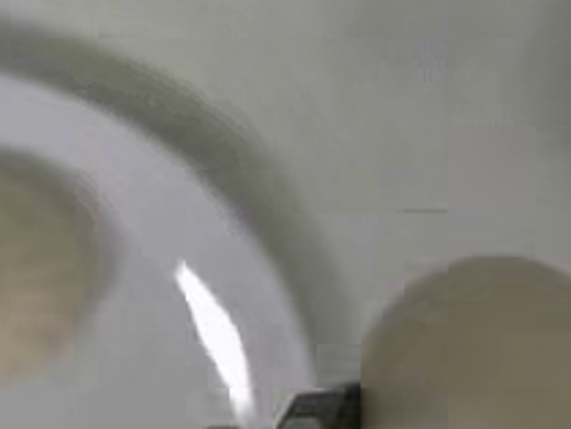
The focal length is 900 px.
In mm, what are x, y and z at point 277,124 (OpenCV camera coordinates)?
(-2, -44, 439)

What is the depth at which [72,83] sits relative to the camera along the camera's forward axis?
42.2cm

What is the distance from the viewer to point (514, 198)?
0.46 meters

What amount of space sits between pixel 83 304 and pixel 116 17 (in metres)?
0.13

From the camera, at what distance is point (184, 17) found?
42.8 centimetres

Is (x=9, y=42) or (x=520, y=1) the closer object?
(x=9, y=42)

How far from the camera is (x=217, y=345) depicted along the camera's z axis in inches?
17.22

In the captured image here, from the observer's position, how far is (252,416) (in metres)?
0.44

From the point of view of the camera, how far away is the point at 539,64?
0.46 m

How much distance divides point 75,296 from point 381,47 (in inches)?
7.28

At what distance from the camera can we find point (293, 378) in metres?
0.45

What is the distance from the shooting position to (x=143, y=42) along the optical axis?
1.397 ft

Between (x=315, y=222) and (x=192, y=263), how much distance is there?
61 millimetres

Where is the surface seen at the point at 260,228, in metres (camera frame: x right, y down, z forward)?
(-0.010, 0.006, 0.441)

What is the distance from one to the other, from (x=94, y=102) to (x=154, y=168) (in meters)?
0.04

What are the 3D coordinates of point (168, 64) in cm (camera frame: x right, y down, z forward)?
(-5.2, -6.9, 42.8)

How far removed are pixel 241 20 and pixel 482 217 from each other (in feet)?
0.51

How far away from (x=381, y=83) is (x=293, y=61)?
4.5 centimetres

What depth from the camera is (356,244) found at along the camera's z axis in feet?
1.48
